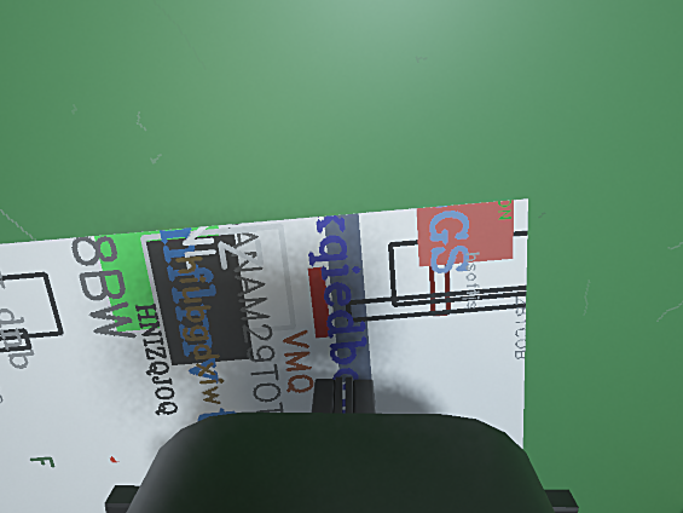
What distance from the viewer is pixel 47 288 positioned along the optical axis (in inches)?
6.23

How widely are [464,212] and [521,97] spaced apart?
34 millimetres

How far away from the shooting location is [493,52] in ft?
0.453

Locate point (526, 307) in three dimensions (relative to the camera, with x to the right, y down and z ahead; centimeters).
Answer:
(5.6, 1.6, 16.2)

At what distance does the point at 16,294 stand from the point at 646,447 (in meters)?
0.205

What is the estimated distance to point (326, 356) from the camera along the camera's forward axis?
6.54 inches

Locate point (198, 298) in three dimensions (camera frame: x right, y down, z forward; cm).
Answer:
(-4.2, 1.2, 16.0)

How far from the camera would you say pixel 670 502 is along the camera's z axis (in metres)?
0.186

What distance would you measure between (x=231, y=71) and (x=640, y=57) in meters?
0.107

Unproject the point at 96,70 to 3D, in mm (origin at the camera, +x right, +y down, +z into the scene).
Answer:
(-64, -48, 139)

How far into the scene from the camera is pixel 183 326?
0.162 meters

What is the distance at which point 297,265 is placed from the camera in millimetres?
156

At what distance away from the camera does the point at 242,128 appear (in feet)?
0.472

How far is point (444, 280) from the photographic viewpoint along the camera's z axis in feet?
0.519

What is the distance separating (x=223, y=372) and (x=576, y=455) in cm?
12.0

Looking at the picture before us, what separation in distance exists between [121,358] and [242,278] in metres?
0.046

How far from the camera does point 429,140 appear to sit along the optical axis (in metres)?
0.145

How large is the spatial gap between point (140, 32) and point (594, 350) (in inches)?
6.26
